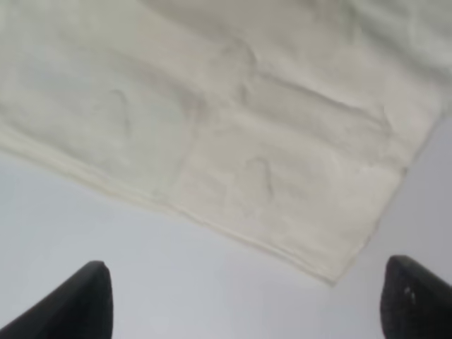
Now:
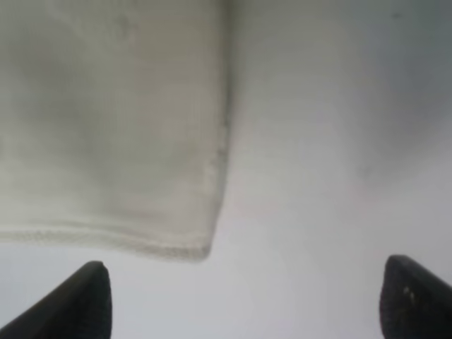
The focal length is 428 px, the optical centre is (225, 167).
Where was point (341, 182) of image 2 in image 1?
[418, 258]
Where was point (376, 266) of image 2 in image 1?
hidden
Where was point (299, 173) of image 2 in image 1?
[399, 245]
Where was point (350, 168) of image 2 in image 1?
[426, 251]
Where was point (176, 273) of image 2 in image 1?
[298, 282]
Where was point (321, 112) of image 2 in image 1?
[424, 217]
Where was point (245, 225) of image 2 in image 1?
[355, 265]
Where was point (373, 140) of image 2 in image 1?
[443, 241]
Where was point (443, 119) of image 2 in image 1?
out of view
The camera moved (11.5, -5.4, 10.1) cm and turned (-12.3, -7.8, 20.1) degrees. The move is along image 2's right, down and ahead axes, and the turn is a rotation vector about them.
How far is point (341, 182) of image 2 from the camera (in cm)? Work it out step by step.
Same point in image 1: (418, 258)
Lens distortion: small
Without the rotation = (418, 258) rotated by (12.3, 7.8, -20.1) degrees = (496, 83)
Parallax in x = 496 - 341 = 155 px
Pixels from centre = 496 - 225 = 271 px
Depth = (focal length * move right - pixels from centre * move ahead) / parallax = (428 * 11.5 - 271 * 10.1) / 155 = (4922 - 2737.1) / 155 = 2184.9 / 155 = 14.1 cm
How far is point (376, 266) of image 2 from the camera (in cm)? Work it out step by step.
Same point in image 1: hidden, so can't triangulate
Depth by eye ~ 16.0 cm
